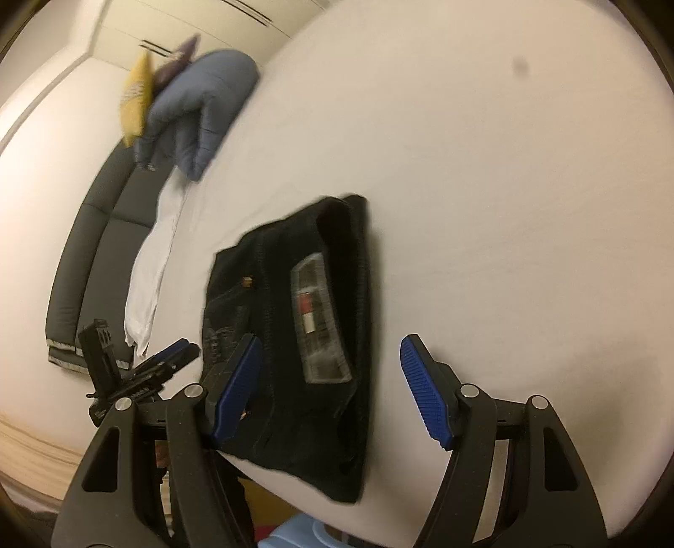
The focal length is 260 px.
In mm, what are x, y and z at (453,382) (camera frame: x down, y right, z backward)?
(36, 41, -84)

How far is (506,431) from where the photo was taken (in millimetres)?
63

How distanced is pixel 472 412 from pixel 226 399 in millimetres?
78

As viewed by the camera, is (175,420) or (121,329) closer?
(175,420)

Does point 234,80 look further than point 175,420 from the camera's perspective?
Yes

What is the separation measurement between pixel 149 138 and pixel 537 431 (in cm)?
138.6

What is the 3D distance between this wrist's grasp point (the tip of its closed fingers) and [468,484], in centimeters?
9.2

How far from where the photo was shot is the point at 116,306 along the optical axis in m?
1.238

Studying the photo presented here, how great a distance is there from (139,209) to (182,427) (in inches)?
80.11

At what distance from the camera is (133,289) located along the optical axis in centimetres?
115.0

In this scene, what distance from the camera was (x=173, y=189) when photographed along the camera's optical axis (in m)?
1.178

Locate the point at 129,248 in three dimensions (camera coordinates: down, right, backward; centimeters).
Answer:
(-22.3, -142.4, -137.9)

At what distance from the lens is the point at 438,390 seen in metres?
0.081

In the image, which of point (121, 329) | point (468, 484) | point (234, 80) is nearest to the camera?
point (468, 484)

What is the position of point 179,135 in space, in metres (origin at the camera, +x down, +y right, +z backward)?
(-0.616, -0.666, -0.837)

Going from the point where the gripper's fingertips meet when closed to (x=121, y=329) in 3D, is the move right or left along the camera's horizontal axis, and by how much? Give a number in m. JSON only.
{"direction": "left", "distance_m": 1.359}

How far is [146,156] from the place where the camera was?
91.3 cm

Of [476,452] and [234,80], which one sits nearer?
[476,452]

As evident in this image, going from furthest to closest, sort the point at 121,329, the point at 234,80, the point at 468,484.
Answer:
the point at 121,329
the point at 234,80
the point at 468,484

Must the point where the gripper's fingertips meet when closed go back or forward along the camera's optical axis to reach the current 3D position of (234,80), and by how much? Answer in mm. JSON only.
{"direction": "forward", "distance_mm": 649}

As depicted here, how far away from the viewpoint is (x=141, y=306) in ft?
3.504

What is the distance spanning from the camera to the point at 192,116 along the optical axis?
79.9 centimetres

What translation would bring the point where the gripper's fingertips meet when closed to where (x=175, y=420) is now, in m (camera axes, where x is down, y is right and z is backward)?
(0.005, -0.049, 0.070)

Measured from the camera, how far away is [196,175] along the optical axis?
0.951 metres

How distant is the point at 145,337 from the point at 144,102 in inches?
42.94

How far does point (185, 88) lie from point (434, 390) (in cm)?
113.1
